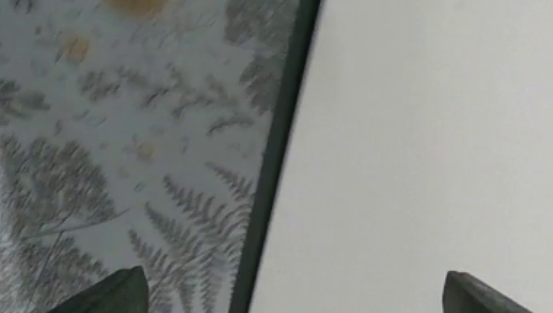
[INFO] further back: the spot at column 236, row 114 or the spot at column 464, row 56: spot at column 236, row 114
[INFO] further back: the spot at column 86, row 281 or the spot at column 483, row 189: spot at column 86, row 281
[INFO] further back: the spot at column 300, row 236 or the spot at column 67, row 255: spot at column 67, row 255
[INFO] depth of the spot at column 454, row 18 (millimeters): 194
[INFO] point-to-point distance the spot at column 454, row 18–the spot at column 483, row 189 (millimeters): 61
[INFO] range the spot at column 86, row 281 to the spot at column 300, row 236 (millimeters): 170
